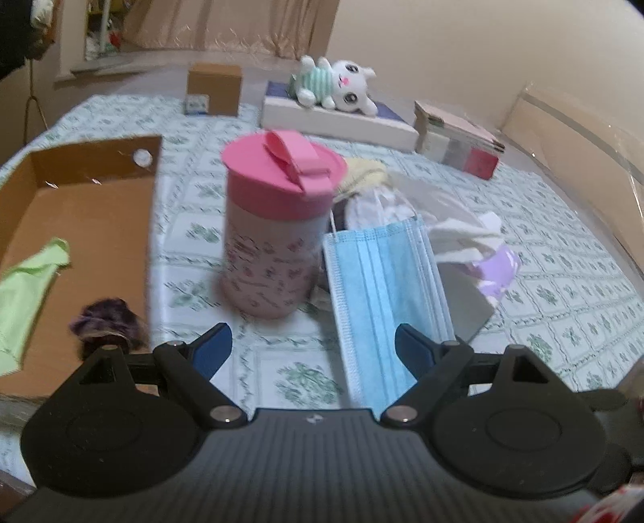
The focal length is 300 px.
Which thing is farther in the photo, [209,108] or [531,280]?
[209,108]

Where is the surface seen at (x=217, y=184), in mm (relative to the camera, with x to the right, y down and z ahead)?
(-133, -96, 394)

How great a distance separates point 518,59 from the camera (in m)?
1.223

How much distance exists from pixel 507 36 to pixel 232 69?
166.2 cm

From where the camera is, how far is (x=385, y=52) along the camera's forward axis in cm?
124.0

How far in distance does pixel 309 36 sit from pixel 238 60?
57.8 cm

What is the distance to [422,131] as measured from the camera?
67.9 cm

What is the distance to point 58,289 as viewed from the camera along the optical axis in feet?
0.685

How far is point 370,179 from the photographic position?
38.9cm

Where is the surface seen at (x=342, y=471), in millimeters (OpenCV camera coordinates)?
(5, 39, 43)

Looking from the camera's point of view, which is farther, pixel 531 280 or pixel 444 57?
pixel 444 57

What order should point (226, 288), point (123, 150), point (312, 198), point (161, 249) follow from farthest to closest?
point (123, 150)
point (161, 249)
point (226, 288)
point (312, 198)

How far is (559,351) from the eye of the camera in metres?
0.290

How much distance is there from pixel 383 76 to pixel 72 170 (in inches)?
58.06

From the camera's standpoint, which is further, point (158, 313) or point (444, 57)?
point (444, 57)

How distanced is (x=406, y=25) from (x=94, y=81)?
1626mm

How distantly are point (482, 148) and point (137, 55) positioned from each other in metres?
1.985

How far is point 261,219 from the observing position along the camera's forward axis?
0.197m

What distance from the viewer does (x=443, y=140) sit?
65.4 centimetres

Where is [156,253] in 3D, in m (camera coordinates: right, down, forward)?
(-0.161, -0.001, 0.278)

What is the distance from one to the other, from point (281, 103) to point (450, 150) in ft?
1.388

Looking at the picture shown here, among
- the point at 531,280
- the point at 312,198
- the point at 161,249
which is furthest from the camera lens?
the point at 531,280

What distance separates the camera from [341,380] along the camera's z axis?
23.0 centimetres
